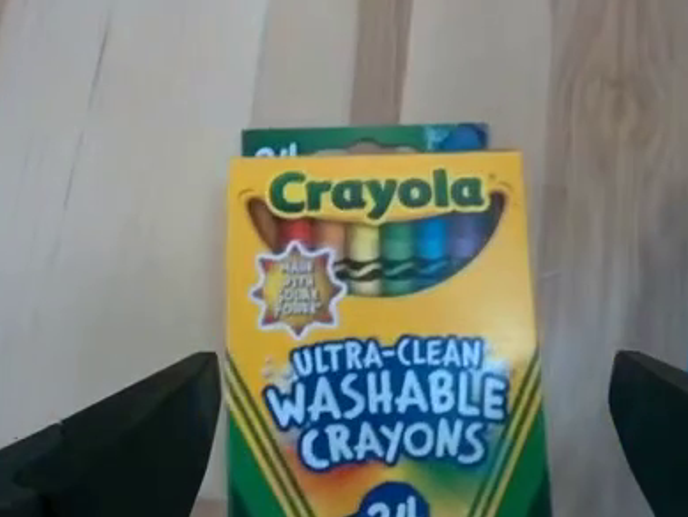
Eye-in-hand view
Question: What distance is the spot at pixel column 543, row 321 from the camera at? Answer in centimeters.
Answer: 15.5 centimeters

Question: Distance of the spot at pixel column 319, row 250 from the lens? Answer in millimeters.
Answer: 115 millimeters

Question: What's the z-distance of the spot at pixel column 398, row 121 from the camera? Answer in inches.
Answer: 6.5 inches

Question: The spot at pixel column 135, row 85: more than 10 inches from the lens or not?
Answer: Nope

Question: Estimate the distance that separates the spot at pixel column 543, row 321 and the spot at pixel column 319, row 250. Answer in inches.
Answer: 2.9 inches

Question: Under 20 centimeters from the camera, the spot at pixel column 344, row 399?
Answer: Yep

